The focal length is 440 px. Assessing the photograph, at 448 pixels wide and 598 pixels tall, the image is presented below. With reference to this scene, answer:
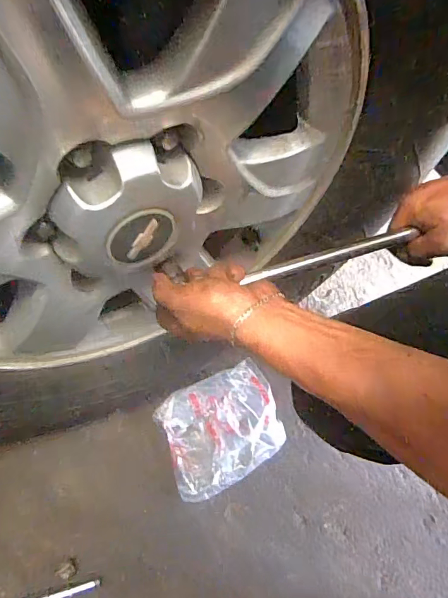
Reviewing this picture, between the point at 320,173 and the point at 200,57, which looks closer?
the point at 200,57

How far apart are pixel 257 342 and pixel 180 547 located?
0.394 m

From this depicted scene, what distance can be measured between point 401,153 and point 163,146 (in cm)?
23.9

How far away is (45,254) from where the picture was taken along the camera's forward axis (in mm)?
367

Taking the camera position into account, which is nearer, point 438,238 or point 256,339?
point 256,339

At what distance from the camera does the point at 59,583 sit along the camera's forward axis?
51.9 centimetres

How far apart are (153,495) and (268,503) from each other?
0.167m

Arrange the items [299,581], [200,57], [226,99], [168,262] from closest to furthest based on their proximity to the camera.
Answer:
[200,57], [226,99], [168,262], [299,581]

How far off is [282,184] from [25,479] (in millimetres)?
530

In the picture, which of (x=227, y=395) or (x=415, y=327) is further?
(x=227, y=395)

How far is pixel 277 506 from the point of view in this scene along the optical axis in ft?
1.951

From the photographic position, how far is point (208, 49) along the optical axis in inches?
11.63

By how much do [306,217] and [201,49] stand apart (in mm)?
247

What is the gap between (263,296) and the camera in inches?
14.37

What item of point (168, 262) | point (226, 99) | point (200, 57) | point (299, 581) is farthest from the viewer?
point (299, 581)

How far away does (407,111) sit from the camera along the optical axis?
1.381ft

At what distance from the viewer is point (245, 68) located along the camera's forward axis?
0.316 metres

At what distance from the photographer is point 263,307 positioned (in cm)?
35.7

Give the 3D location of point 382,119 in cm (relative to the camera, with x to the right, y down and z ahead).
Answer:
(13.7, -15.4, 42.5)

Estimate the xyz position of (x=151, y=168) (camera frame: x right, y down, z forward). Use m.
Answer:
(-0.055, -0.093, 0.333)

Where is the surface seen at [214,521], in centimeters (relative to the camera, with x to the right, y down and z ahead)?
(-1.5, 31.9, 59.0)

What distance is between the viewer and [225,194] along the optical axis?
0.423 metres

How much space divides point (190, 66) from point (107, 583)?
586mm
